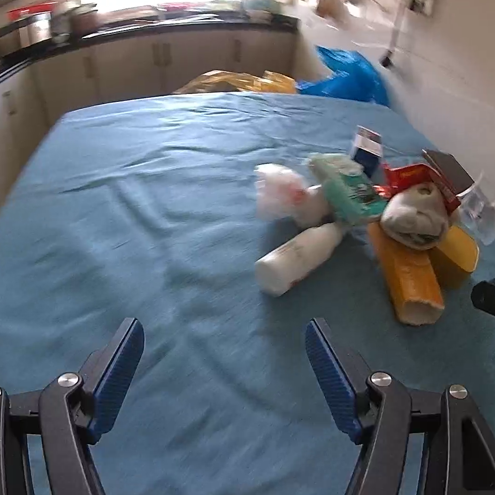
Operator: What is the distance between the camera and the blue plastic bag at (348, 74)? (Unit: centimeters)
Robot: roughly 69.5 cm
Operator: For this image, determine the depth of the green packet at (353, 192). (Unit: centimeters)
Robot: roughly 21.0 cm
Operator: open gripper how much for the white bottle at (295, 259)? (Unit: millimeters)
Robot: roughly 28 mm
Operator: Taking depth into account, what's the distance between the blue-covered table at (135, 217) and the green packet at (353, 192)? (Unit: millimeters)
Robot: roughly 193 mm
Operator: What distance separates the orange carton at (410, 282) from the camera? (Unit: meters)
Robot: roughly 0.185 m
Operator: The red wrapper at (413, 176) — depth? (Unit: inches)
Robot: roughly 7.1 in
